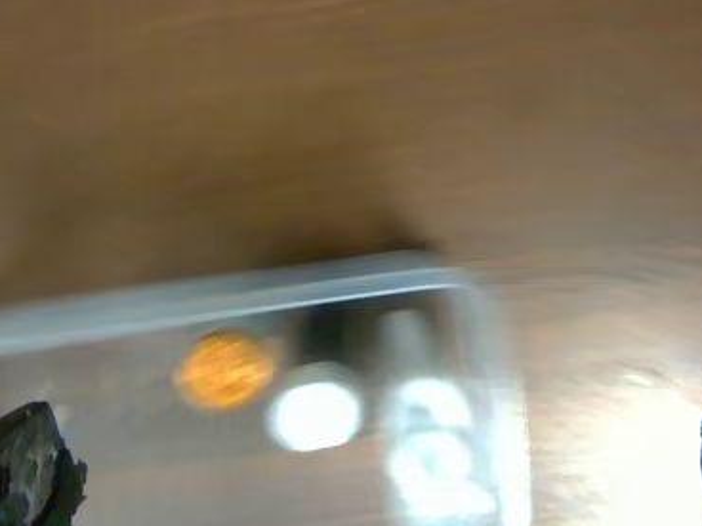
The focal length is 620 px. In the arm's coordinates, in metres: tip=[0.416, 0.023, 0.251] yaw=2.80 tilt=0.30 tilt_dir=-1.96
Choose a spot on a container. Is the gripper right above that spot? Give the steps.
Container: at (374, 334)
Where the gripper would land: (355, 212)
Gap right in the image ≈ 0.012 m
Gap up in the image ≈ -0.072 m
Image right, in the arm's axes = (cos(yaw), sin(yaw)) = (cos(2.80), sin(2.80)) = (-0.942, 0.335)
Image up, in the arm's axes = (-sin(yaw), cos(yaw)) = (-0.335, -0.942)
Move = gap right × image right + gap up × image up = 0.012 × (-0.942, 0.335) + (-0.072) × (-0.335, -0.942) = (0.013, 0.072) m
New position = tip + move = (0.416, 0.023) + (0.013, 0.072) = (0.429, 0.095) m
Distance to move = √(0.013² + 0.072²) = 0.073 m
Lined up (within 0.02 m)? 0.073 ≥ 0.02, so no
